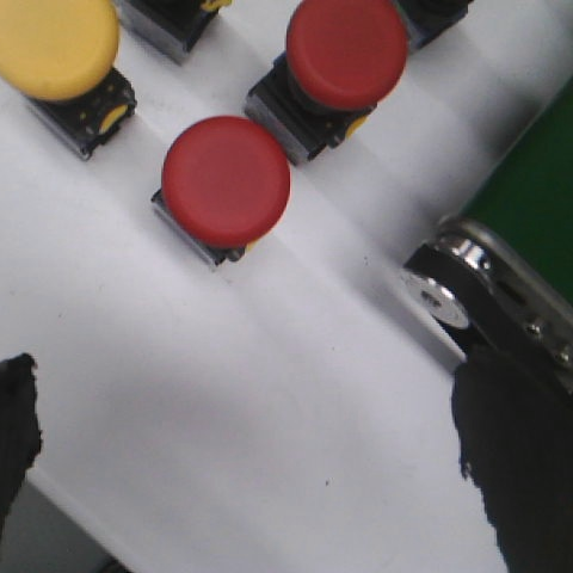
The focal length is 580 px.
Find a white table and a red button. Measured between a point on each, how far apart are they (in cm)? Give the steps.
White table: at (223, 406), depth ~ 23.9 cm
Red button: at (226, 182), depth ~ 17.2 cm
Gap in the image plane ~ 8.3 cm
Depth gap = 23.9 - 17.2 = 6.7 cm
Straight-line distance = sqrt(gap in the image plane**2 + depth gap**2) = sqrt(8.3**2 + 6.7**2) = 10.7 cm
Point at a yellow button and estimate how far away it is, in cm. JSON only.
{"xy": [48, 47], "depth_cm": 16.5}
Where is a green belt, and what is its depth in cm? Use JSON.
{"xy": [570, 202], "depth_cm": 19.0}
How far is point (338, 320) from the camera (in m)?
0.248
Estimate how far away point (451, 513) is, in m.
0.250
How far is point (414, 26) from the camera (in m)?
0.237
